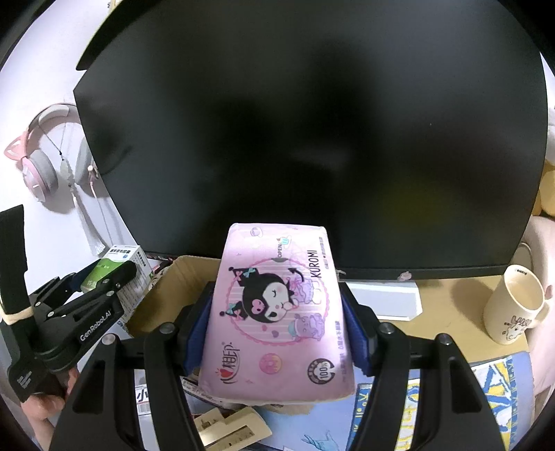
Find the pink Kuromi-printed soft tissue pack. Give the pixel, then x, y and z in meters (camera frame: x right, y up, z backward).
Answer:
[278, 312], at (0.001, -0.036, -0.091)

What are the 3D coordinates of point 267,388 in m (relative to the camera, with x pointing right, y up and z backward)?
(-0.003, -0.061, -0.067)

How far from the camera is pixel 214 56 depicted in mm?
130

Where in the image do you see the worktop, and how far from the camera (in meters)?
[451, 305], 0.243 meters

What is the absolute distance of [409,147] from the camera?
0.136 meters

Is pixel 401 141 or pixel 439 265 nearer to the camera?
pixel 401 141

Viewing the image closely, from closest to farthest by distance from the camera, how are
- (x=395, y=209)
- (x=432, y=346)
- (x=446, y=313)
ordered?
1. (x=432, y=346)
2. (x=395, y=209)
3. (x=446, y=313)

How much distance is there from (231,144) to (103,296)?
16.9cm

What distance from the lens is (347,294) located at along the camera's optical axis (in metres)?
0.099

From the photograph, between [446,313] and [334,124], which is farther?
[446,313]

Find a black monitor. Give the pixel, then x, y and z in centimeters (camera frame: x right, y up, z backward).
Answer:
(312, 139), at (3.0, 7.4, -15.9)

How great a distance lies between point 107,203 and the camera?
0.381 meters

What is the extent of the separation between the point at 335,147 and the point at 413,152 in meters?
0.065

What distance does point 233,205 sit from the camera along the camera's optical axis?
0.741ft

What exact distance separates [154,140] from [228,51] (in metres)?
0.132

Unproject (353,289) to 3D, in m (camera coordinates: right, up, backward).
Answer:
(0.101, -0.074, -0.257)

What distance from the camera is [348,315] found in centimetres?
8.7

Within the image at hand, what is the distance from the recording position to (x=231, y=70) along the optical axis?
13.7 cm

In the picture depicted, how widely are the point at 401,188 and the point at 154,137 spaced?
25.7 centimetres

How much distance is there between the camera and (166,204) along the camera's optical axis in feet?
0.847

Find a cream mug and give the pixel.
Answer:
(513,305)
